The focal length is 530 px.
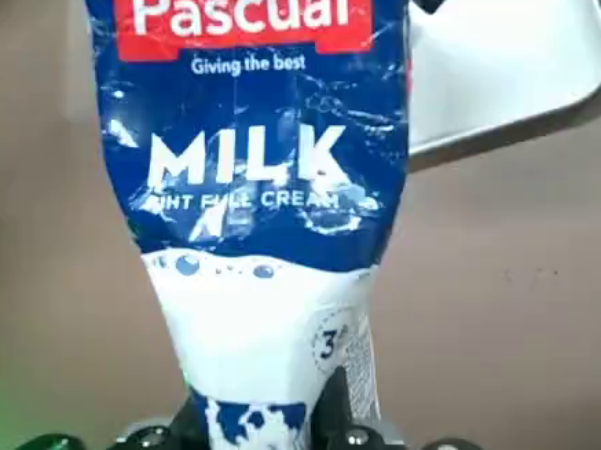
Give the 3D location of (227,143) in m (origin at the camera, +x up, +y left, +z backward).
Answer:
(0.015, 0.014, -0.100)

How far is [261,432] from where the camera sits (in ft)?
0.358

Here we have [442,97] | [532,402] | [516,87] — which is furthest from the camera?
[442,97]

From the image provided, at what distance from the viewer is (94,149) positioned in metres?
0.561

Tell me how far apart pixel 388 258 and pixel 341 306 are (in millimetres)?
282

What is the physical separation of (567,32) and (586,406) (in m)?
0.230

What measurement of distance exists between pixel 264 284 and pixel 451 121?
0.976ft

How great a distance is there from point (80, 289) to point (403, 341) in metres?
0.338

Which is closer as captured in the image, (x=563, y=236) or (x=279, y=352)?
(x=279, y=352)

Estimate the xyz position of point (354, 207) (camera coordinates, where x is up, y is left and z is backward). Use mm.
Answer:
(3, -10, -101)

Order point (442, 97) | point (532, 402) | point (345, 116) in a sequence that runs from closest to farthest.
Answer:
1. point (345, 116)
2. point (532, 402)
3. point (442, 97)

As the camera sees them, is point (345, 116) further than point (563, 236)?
No

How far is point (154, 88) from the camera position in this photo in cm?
10.0

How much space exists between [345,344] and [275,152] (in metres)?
0.043

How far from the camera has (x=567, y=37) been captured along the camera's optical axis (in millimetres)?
332

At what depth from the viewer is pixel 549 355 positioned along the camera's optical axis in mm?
322

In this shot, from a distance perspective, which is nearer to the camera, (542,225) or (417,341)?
(542,225)

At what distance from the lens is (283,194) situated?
0.327ft

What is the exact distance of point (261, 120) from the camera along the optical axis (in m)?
0.099

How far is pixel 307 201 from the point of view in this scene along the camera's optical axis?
100mm

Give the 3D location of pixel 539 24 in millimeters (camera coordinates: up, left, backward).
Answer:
(132, -158, -342)

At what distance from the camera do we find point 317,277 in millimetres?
102

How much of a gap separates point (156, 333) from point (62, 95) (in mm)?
310
